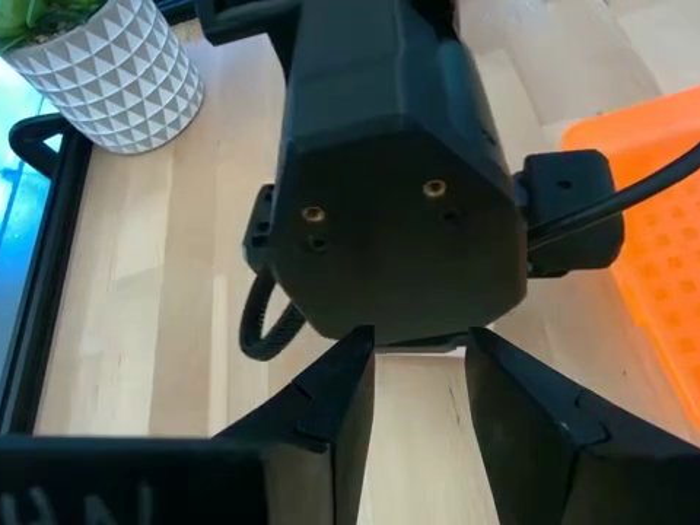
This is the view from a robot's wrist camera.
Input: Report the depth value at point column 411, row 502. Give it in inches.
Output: Approximately 10.7 inches.
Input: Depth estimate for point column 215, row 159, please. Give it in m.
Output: Maybe 0.452 meters.
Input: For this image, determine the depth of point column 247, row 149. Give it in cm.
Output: Maybe 44.6 centimeters.
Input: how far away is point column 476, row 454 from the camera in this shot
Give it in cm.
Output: It's 27.3 centimeters away.
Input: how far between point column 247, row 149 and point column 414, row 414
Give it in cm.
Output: That's roughly 28.7 centimeters.
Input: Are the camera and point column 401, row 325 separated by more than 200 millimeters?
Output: nope
